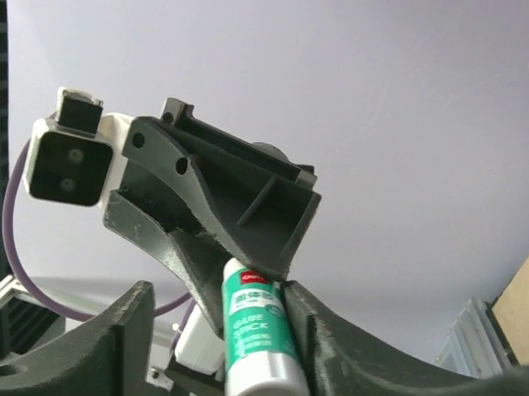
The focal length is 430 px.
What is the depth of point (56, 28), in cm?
69.7
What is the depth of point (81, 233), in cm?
88.1
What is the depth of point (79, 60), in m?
0.715
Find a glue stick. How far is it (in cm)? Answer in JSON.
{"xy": [267, 392], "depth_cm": 9.8}
